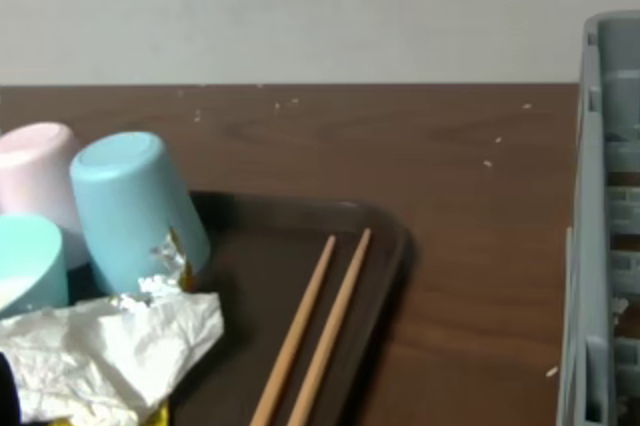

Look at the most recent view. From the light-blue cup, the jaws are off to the right as seen in the photo.
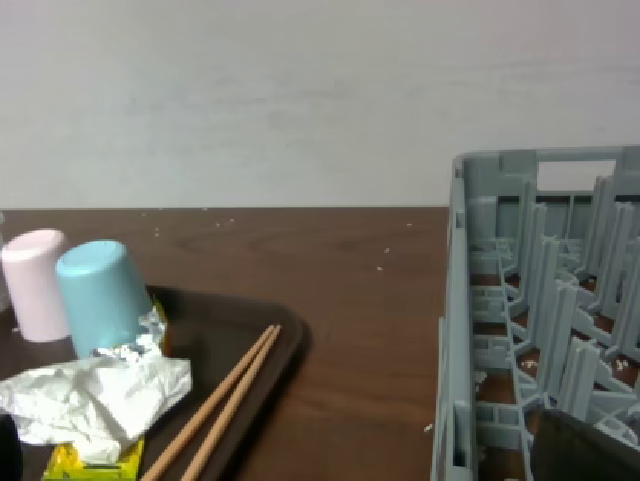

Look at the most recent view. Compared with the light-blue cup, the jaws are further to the right in the image.
